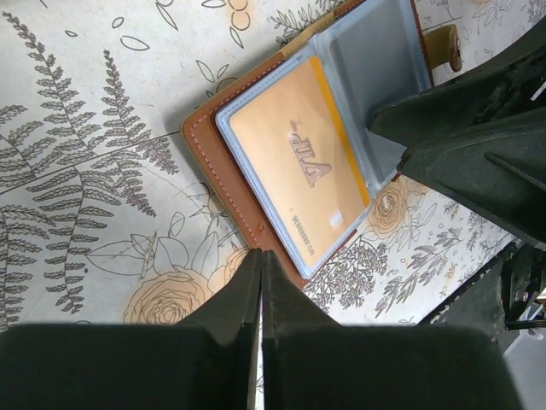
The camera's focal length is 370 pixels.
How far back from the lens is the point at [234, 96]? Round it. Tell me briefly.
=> It's about 15 centimeters away.
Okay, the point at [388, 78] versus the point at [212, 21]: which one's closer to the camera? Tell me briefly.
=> The nearer one is the point at [212, 21].
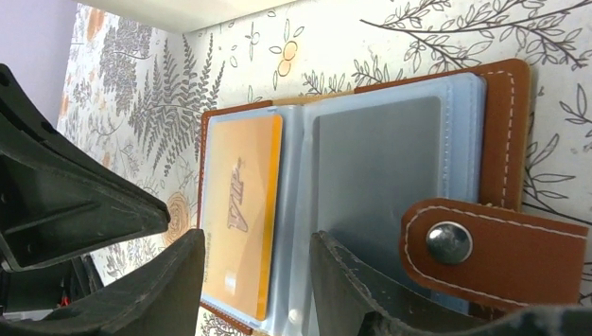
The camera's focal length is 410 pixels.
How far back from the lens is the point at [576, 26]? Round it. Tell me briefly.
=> It's about 11 centimeters away.
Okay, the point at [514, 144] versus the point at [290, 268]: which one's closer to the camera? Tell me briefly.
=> The nearer one is the point at [514, 144].
